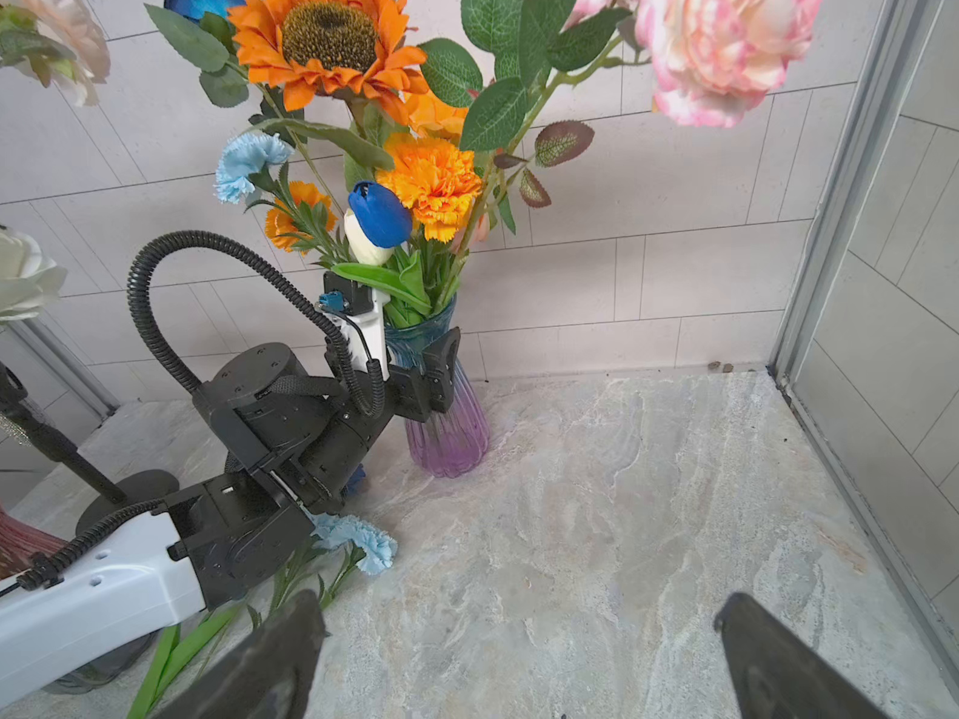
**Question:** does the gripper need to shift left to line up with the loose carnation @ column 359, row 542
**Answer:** yes

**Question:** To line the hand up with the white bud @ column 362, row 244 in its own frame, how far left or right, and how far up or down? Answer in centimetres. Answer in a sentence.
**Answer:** Aligning the claw with the white bud @ column 362, row 244 in the gripper's frame takes 12.3 cm to the left and 3.1 cm up.

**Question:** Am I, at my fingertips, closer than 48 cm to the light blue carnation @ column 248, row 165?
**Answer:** yes

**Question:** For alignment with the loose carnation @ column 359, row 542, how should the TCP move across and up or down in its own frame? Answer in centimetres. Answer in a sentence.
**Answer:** The in-plane displacement from the gripper axis to the loose carnation @ column 359, row 542 amounts to 17.6 cm to the left and 25.6 cm down.

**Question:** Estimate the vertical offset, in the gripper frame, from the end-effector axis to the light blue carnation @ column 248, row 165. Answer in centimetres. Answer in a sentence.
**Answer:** In the end effector's frame, the vertical correction needed to align with the light blue carnation @ column 248, row 165 is 8.1 cm up.

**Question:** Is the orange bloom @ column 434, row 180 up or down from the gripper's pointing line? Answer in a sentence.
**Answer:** For pointing at the orange bloom @ column 434, row 180, the required vertical shift in the gripper's frame is up.

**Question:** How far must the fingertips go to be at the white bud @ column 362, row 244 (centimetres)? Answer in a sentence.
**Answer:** The gap from the gripper tips to the white bud @ column 362, row 244 is around 28.0 cm.

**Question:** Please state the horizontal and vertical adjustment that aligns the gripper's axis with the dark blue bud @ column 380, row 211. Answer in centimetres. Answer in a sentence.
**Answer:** To center the dark blue bud @ column 380, row 211 on the tool axis, the gripper moves 10.3 cm to the left and 5.3 cm up.

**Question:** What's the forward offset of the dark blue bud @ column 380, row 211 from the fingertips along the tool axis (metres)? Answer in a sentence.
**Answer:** The remaining forward travel before the fingers are even with the dark blue bud @ column 380, row 211 is 0.241 m.

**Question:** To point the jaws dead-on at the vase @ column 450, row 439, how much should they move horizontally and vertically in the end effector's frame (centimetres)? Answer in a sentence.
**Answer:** To line the gripper up with the vase @ column 450, row 439 in its own frame, it should move 9.4 cm to the left and 20.8 cm down.

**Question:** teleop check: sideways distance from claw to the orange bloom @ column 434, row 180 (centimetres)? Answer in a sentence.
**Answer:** The left-right offset of the orange bloom @ column 434, row 180 with respect to the end effector is 6.8 cm to the left.

